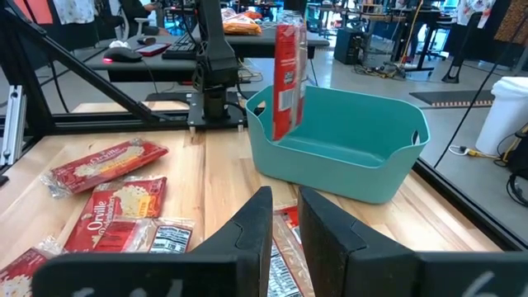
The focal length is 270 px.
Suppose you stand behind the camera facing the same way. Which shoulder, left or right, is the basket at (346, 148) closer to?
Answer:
right
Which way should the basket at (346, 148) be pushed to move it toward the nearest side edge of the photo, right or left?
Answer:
right
